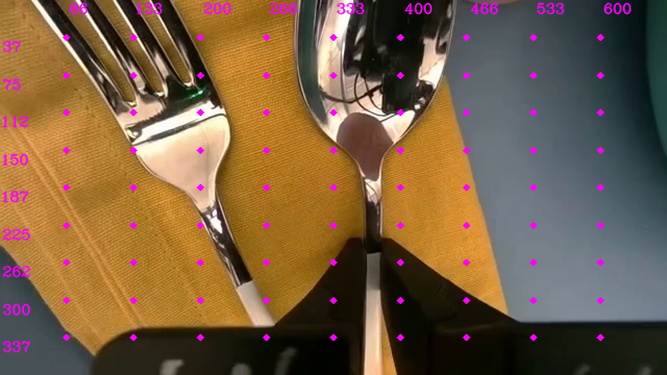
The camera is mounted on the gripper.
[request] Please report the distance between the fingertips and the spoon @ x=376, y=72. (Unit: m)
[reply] 0.054
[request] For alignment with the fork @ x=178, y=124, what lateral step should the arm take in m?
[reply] 0.050 to the left
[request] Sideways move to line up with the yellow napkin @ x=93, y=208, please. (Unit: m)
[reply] 0.072 to the left
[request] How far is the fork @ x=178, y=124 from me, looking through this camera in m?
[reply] 0.085
